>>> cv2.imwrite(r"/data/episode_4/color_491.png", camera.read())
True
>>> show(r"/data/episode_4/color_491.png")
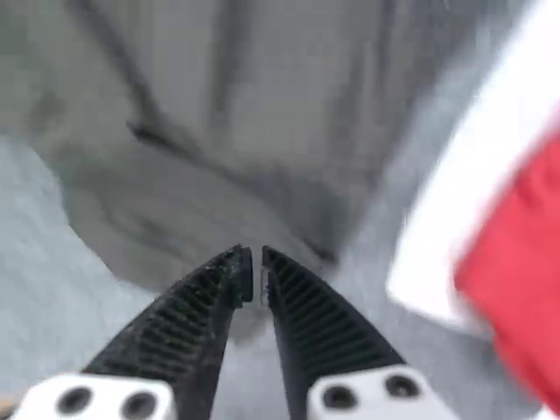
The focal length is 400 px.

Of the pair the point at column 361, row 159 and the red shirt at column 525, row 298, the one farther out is the point at column 361, row 159.
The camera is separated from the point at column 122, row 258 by 19.1 centimetres.
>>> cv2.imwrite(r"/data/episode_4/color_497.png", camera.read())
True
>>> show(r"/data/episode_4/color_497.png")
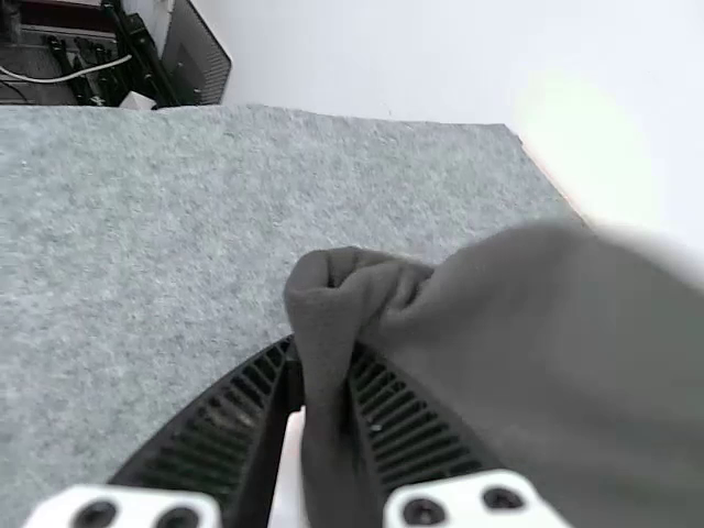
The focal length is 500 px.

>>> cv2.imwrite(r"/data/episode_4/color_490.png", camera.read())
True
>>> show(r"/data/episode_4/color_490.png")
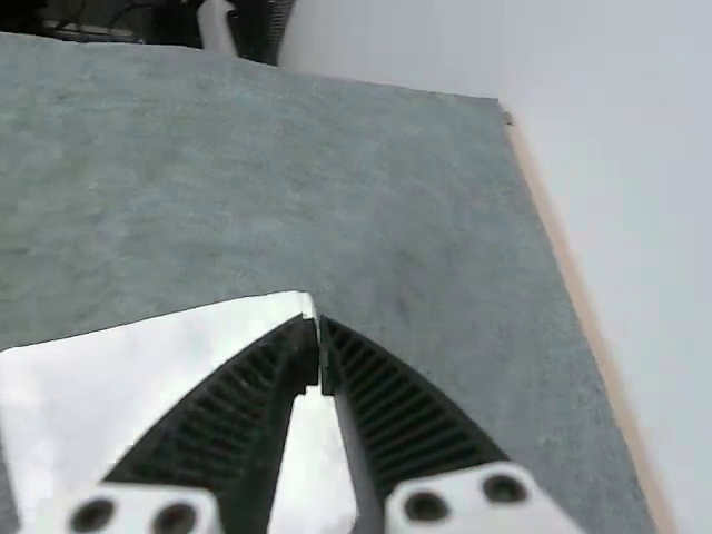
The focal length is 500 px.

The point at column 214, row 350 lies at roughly 29.9 centimetres from the camera.
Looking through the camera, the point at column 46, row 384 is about 26.1 centimetres away.
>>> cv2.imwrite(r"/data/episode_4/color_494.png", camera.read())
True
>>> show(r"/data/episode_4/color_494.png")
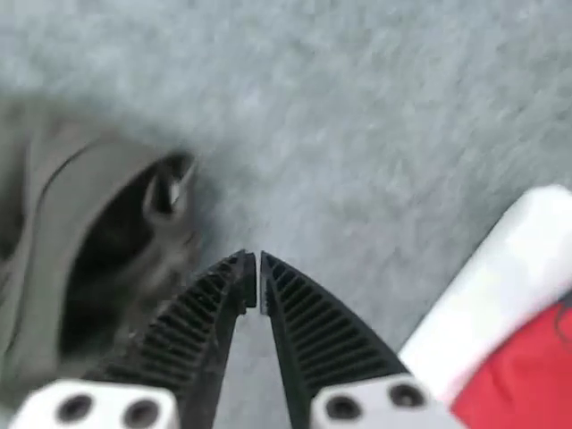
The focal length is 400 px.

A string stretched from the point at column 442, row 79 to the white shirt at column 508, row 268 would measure 7.6 centimetres.
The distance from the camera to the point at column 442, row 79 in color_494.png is 14.8 centimetres.
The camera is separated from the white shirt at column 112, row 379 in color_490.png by 27.6 centimetres.
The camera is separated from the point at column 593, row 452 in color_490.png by 37.6 centimetres.
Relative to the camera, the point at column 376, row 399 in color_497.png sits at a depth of 10.9 centimetres.
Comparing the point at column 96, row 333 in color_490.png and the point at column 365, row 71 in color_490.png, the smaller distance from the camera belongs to the point at column 96, row 333 in color_490.png.
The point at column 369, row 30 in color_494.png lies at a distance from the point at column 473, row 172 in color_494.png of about 6.7 centimetres.
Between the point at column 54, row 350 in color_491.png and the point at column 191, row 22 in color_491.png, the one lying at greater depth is the point at column 54, row 350 in color_491.png.
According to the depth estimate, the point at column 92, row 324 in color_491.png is 20.2 centimetres from the camera.
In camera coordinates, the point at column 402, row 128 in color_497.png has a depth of 44.4 centimetres.
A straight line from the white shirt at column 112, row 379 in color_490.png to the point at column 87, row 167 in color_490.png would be 14.2 centimetres long.
